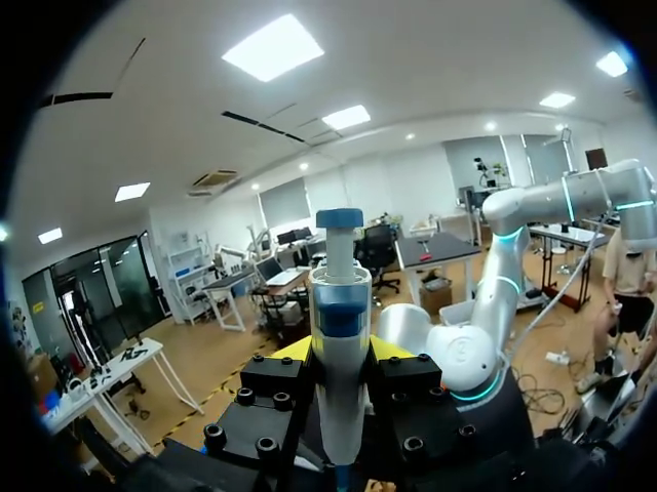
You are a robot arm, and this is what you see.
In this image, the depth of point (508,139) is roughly 3.65 metres.
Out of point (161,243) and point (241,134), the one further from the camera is point (161,243).
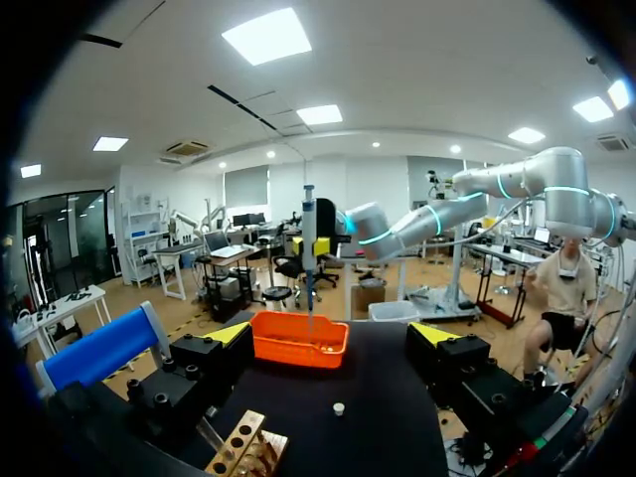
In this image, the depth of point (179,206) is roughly 4.33 metres.
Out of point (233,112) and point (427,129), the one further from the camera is point (427,129).
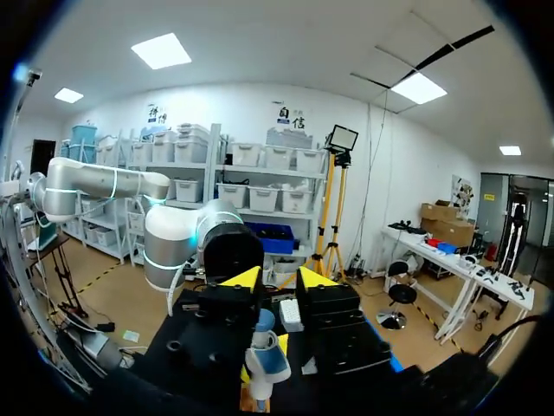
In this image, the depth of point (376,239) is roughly 2.56 metres.
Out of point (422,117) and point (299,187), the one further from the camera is point (422,117).
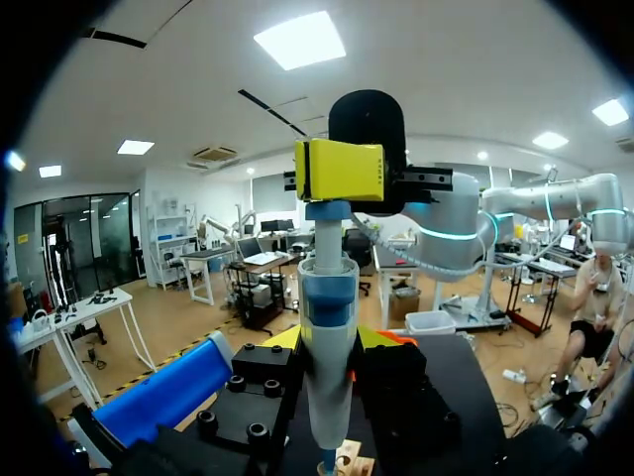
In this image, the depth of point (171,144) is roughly 2.43 metres.
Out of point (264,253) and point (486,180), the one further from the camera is point (486,180).
